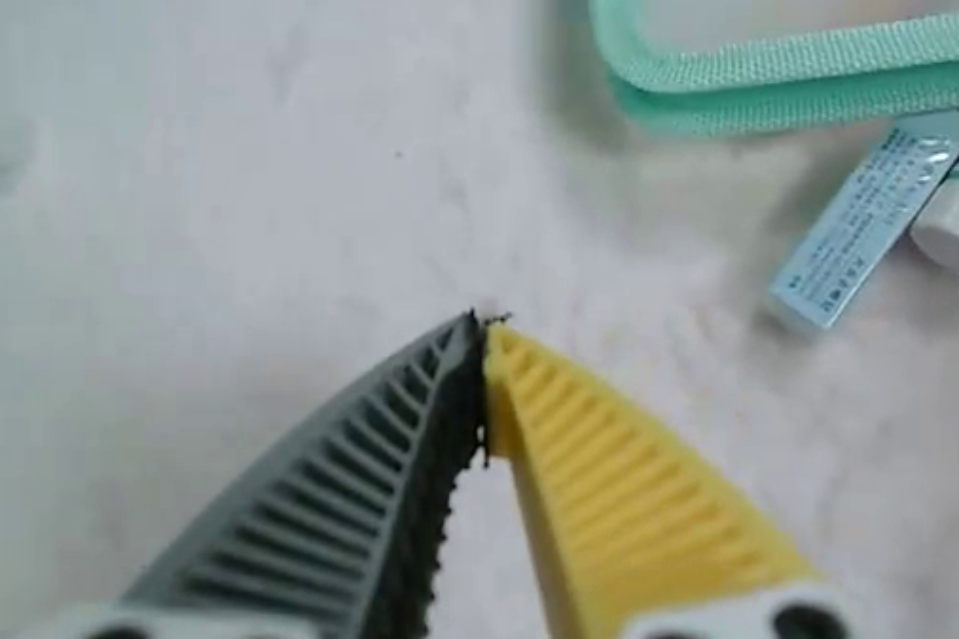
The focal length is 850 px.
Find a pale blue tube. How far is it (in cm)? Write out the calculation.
Pixel: (863, 230)
Endpoints: (789, 317), (947, 112)
Size in pixels = √((947 - 789)² + (317 - 112)²) = 259 px
Physical size ≈ 5.8 cm
Depth = focal length × physical size / size in pixels = 850 × 5.8 / 259 = 19.0 cm
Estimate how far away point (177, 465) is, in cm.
20.1
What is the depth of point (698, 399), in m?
0.188
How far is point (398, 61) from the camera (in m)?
0.233
